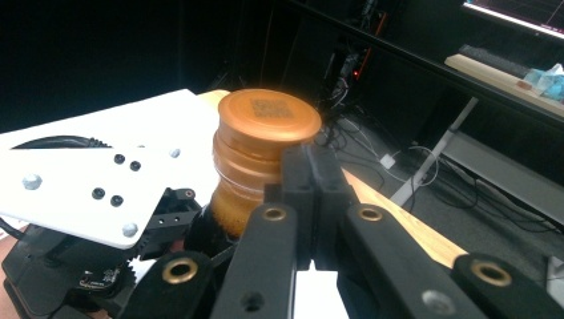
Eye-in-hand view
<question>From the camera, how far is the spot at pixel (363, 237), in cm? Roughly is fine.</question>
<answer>6 cm.</answer>
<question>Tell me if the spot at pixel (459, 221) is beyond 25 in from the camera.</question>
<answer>yes</answer>
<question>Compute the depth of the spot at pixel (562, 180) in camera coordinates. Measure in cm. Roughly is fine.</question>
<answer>The depth is 130 cm.</answer>
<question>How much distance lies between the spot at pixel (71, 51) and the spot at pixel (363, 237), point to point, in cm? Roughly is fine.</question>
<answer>Best guess: 113 cm.</answer>
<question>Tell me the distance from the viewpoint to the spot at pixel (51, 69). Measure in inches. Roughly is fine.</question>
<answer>About 35 in from the camera.</answer>
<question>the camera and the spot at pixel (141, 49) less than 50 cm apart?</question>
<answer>no</answer>
